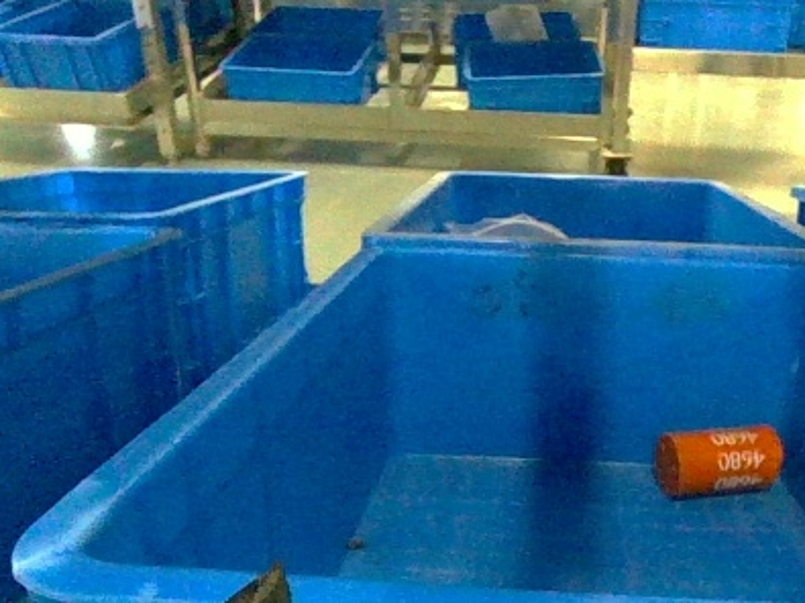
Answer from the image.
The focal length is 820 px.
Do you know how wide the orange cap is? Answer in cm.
~4.3cm
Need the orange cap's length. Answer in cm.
~8.7cm
